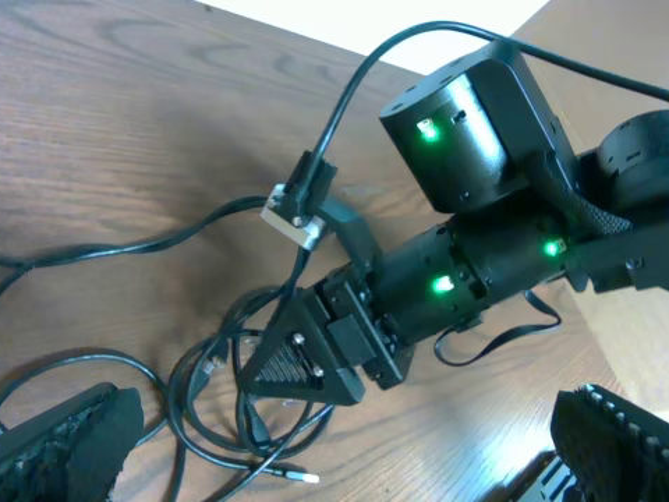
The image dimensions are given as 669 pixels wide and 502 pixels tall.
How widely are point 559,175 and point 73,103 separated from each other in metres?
0.434

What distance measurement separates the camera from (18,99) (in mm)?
403

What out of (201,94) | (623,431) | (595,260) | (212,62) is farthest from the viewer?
(212,62)

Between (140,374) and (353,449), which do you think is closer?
(140,374)

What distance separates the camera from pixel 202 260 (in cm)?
44.1

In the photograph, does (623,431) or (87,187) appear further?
(87,187)

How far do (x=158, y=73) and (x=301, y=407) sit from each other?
1.309 feet

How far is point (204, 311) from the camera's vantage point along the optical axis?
1.364 ft

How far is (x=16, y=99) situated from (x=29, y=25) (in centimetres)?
9.8

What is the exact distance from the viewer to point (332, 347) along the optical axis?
25.0cm

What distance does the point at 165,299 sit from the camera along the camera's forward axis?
0.400m

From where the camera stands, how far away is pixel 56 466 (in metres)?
0.076

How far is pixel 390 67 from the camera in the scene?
909mm

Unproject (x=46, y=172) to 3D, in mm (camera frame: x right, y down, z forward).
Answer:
(-243, -67, 388)

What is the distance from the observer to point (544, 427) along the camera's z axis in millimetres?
656

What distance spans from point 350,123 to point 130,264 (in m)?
0.436

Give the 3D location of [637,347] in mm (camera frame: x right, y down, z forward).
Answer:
(591, 189, 856)

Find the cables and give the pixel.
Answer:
[198,377]
